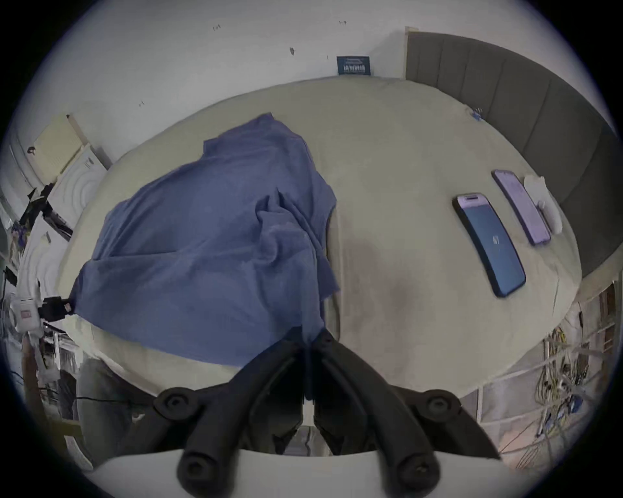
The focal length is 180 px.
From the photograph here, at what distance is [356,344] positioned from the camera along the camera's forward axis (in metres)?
0.148

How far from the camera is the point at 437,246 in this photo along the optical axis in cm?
18.0

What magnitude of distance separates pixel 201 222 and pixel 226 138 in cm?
21.9

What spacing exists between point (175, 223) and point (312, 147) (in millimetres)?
259

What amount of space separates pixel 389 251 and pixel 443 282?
71 millimetres

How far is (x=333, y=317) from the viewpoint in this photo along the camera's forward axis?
6.36 inches

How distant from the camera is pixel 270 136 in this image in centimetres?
29.5

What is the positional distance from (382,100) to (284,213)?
18.58 inches

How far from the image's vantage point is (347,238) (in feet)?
0.645

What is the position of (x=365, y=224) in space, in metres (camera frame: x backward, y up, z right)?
(-0.203, 0.028, 0.061)

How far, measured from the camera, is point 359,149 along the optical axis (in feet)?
0.880

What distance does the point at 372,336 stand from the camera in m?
0.150

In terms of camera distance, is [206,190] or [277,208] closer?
[277,208]

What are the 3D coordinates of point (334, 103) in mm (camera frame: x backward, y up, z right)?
(-393, 393, 60)

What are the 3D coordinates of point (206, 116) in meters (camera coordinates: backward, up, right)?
(-0.579, 0.579, -0.459)

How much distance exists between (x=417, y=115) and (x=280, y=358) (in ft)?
1.704

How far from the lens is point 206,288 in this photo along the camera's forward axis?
18.3 centimetres

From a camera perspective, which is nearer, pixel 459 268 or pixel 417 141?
pixel 459 268

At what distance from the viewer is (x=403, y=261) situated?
0.178 metres

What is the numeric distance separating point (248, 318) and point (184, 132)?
2.591ft

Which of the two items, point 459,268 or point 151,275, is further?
point 151,275

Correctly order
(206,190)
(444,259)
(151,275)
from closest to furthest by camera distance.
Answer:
(444,259) → (151,275) → (206,190)

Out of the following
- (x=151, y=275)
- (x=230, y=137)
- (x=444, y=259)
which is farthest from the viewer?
(x=230, y=137)
